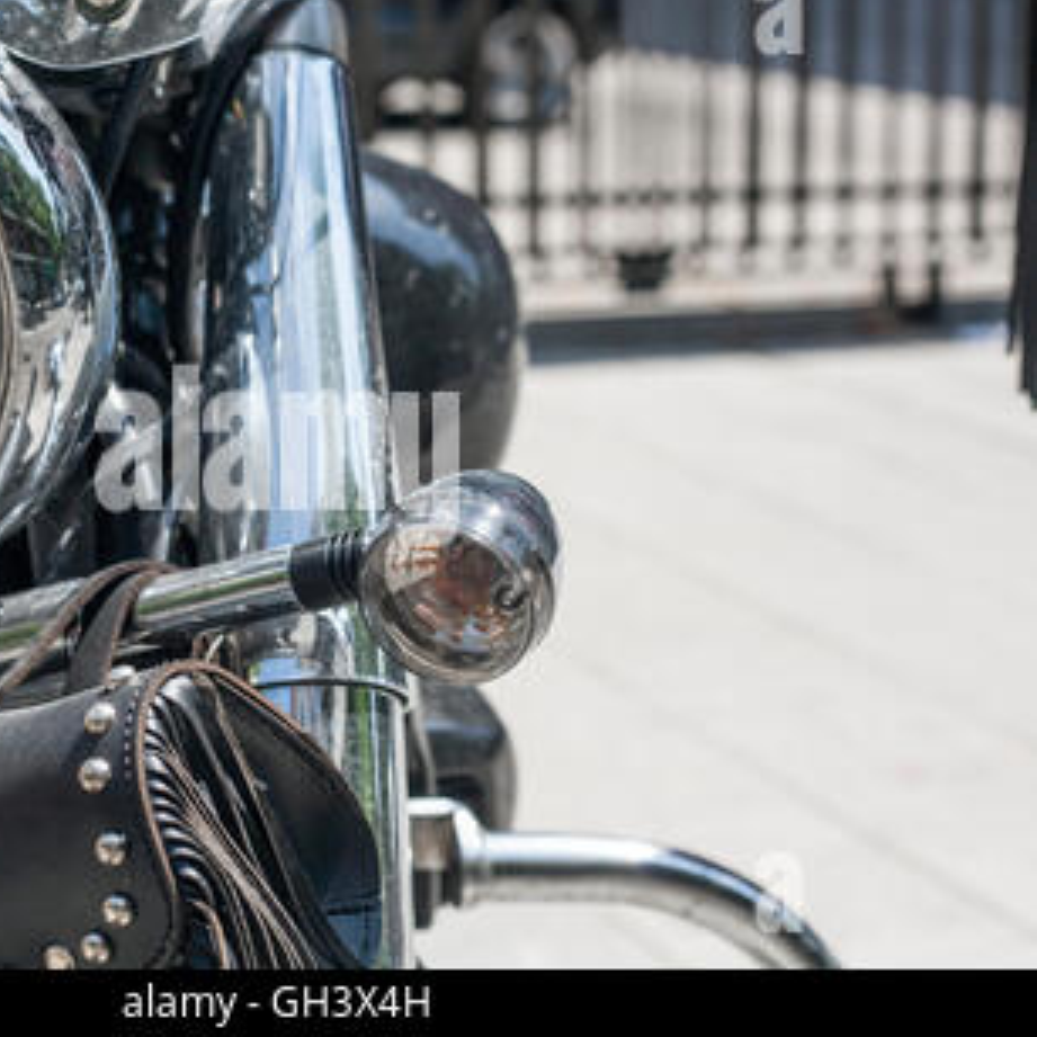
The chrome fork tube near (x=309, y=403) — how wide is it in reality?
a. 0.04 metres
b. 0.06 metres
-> b
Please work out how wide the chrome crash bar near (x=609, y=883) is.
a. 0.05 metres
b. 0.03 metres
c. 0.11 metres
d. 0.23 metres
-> b
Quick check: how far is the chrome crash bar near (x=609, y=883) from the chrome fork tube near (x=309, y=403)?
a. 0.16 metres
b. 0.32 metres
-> b
